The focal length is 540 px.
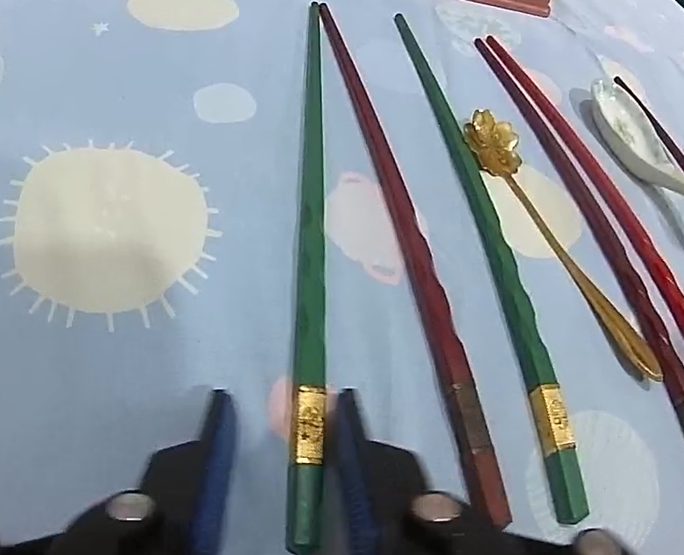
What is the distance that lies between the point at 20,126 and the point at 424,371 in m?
0.158

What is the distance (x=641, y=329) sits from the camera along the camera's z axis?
170mm

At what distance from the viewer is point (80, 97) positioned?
0.176 m

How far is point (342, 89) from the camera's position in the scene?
0.686ft

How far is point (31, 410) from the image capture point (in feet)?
0.366

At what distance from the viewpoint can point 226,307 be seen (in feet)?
0.463

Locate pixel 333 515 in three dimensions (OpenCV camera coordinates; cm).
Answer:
(-0.1, 5.5, 11.6)

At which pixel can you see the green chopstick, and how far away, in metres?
(309, 256), 0.156 metres

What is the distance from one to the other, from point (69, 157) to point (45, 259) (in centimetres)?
4.2

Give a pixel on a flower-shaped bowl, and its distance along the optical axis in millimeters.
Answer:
(544,230), 186 millimeters

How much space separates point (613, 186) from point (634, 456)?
0.384 ft

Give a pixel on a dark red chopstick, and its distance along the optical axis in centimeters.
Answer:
(413, 256), 16.4 centimeters

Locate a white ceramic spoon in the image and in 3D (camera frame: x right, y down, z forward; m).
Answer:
[658, 152], at (0.163, -0.061, 0.236)

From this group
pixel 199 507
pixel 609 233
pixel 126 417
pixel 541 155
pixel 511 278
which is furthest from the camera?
pixel 541 155

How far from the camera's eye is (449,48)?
0.248 meters

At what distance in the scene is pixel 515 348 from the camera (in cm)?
15.4

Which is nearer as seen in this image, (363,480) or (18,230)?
(363,480)

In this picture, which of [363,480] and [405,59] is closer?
[363,480]

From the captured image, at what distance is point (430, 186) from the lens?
0.185 metres

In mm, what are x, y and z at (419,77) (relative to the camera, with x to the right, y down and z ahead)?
(36, -88, 226)

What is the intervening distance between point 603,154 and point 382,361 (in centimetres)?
16.1
